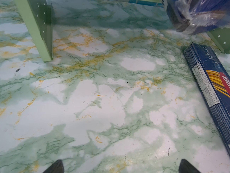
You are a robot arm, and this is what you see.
the box located at (222, 101) z-depth: 23 centimeters.
the box located at (222, 101) L/R: Right.
